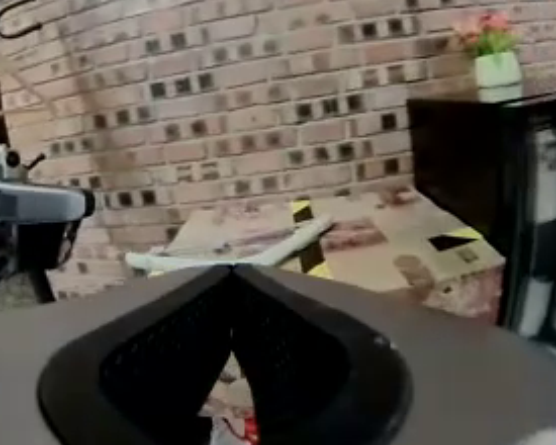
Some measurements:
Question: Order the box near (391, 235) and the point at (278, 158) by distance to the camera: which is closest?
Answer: The box near (391, 235)

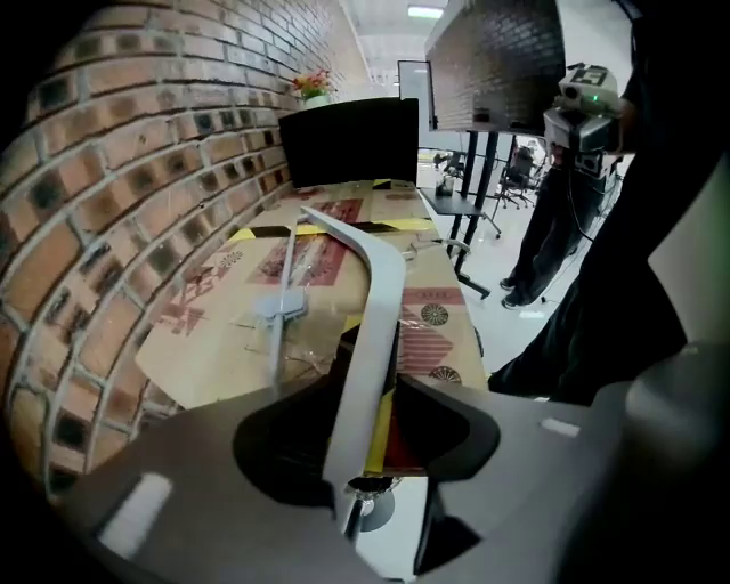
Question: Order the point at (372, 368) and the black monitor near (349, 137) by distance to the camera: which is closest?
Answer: The point at (372, 368)

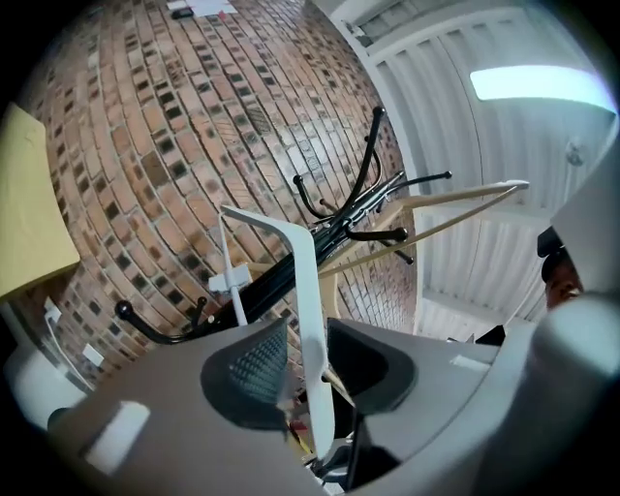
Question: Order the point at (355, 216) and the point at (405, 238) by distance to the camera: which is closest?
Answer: The point at (405, 238)

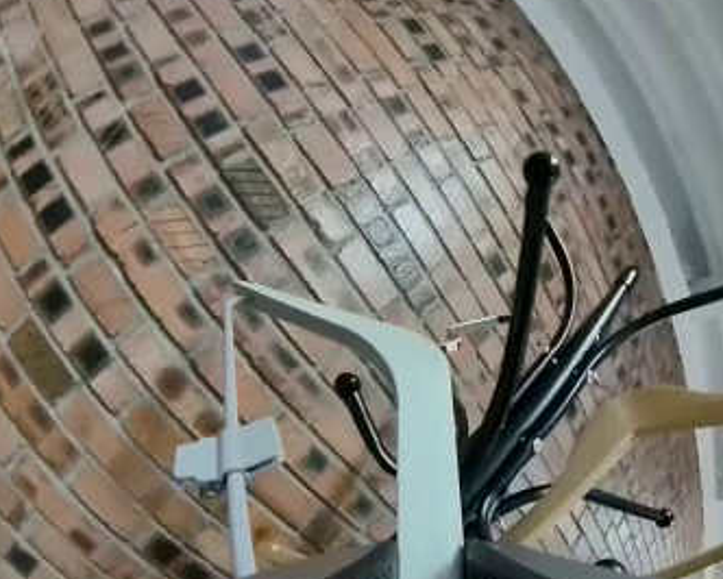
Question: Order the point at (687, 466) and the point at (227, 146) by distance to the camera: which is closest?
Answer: The point at (227, 146)

